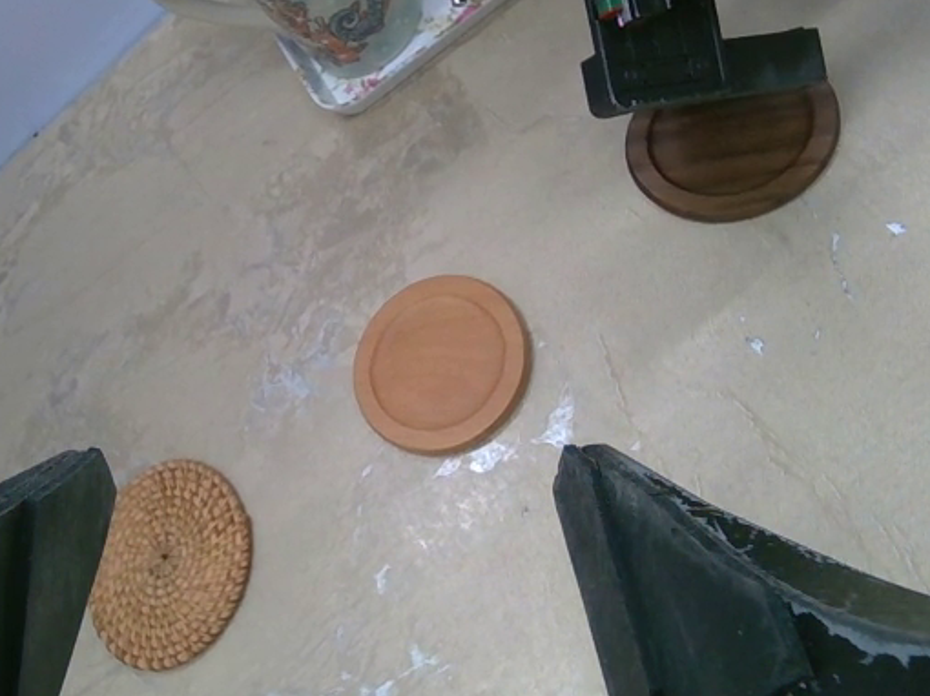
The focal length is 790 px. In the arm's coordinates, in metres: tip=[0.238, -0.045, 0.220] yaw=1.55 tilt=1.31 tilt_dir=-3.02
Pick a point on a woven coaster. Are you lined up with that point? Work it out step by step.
Woven coaster: pixel (170, 583)
Spot straight below the gripper: (593, 592)
Gap right in the picture ≈ -0.214 m
Gap up in the picture ≈ 0.015 m
Picture right, in the arm's axes = (cos(yaw), sin(yaw)) = (cos(1.55), sin(1.55)) = (0.021, 1.000)
Picture up, in the arm's axes = (-sin(yaw), cos(yaw)) = (-1.000, 0.021)
Move = gap right × picture right + gap up × picture up = -0.214 × (0.021, 1.000) + 0.015 × (-1.000, 0.021) = (-0.019, -0.214) m
Target = tip + move = (0.238, -0.045) + (-0.019, -0.214) = (0.219, -0.259) m
Length of the move = √((-0.019)² + (-0.214)²) = 0.215 m
Lined up (within 0.02 m)? 0.215 ≥ 0.02, so no
